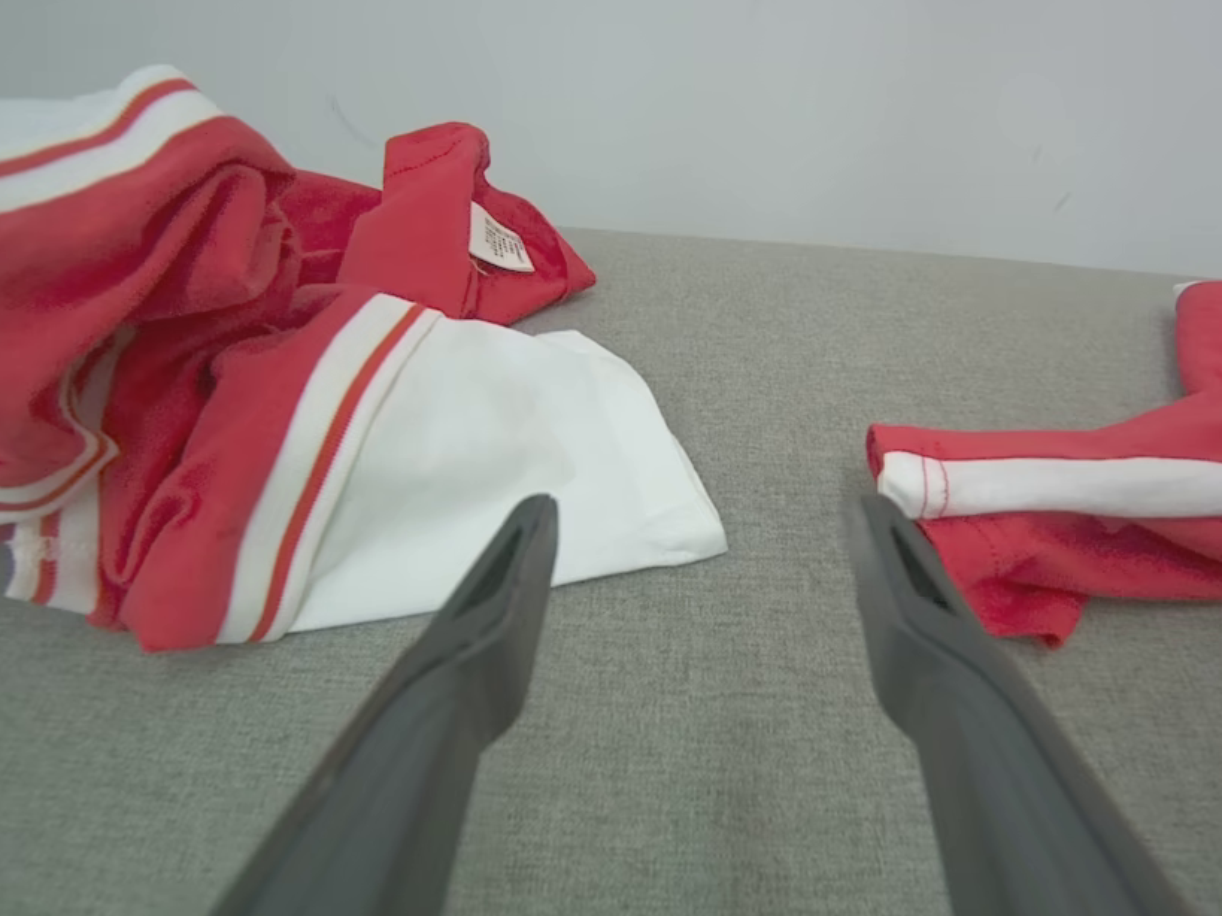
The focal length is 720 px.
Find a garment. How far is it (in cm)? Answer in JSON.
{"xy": [93, 303], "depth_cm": 14.0}
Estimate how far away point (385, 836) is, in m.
0.06
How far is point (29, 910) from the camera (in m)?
0.14
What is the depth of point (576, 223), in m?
0.60
